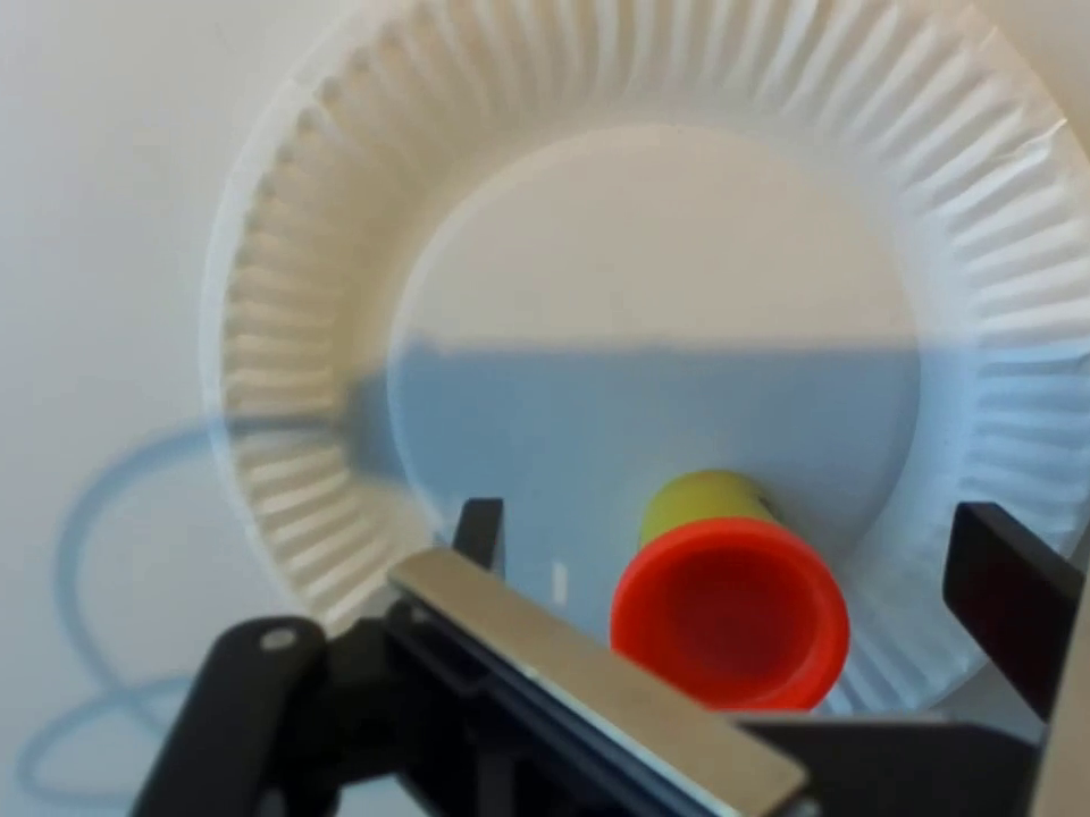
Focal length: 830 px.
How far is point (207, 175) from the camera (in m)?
0.212
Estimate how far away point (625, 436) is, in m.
0.223
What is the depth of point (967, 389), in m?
0.207
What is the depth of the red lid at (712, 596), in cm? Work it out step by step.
True span ≈ 4.9 cm
Endpoints: (640, 552), (838, 674)
Span in the image = √((838 - 640)² + (674 - 552)²) = 233 px
Distance = focal length · true span / span in the image = 830 · 4.9 / 233 = 17.5 cm
